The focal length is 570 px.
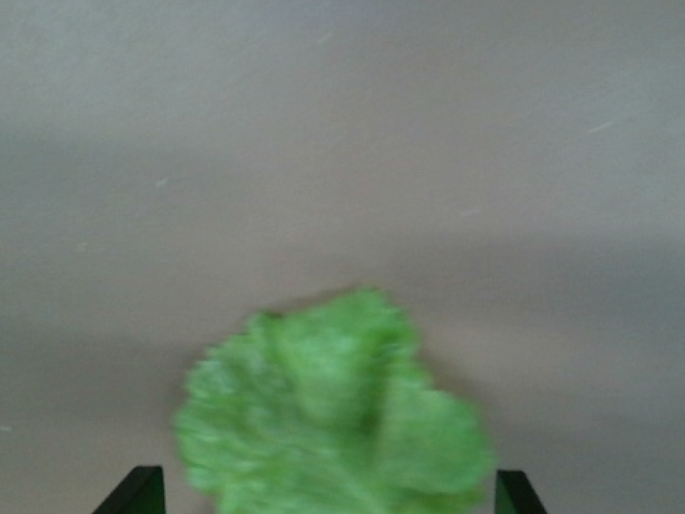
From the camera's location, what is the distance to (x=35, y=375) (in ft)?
0.752

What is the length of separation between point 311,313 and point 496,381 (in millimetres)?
78

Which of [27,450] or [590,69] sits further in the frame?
[27,450]

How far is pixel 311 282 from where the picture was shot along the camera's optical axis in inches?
8.55

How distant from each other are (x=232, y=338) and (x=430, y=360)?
7.8 centimetres

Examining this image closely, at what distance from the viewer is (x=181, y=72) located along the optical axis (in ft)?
0.673

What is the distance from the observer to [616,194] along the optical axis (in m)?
0.205

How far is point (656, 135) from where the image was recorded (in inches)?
7.90

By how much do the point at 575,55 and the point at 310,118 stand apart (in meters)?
0.096

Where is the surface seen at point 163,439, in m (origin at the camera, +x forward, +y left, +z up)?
(0.233, 0.073, -0.075)

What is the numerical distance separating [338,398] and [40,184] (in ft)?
0.445

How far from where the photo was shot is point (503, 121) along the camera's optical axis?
0.665 ft

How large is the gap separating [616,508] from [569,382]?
0.204ft

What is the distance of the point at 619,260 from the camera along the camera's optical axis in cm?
21.0

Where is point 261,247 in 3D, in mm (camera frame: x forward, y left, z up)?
(216, 30, 3)

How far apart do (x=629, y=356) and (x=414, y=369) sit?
87 mm

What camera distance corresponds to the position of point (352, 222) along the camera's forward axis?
21.2 cm

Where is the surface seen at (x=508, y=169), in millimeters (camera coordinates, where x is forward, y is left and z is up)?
(206, -61, 32)

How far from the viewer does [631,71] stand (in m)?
0.197
